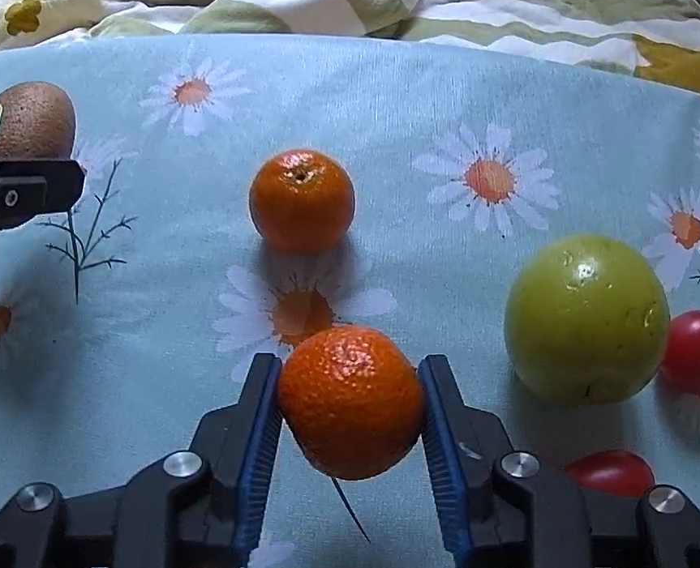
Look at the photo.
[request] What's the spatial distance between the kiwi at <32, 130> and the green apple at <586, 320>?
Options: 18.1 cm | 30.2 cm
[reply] 18.1 cm
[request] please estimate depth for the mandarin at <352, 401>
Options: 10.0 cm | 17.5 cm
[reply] 10.0 cm
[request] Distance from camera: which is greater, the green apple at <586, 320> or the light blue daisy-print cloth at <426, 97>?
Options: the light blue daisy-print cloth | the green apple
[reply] the light blue daisy-print cloth
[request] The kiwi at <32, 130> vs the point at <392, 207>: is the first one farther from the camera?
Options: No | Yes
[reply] No
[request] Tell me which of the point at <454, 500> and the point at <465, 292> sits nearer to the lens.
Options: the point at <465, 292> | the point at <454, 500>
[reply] the point at <454, 500>
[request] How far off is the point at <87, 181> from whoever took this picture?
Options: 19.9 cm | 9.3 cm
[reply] 19.9 cm
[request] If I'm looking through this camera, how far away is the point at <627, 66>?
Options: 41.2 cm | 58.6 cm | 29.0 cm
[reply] 41.2 cm
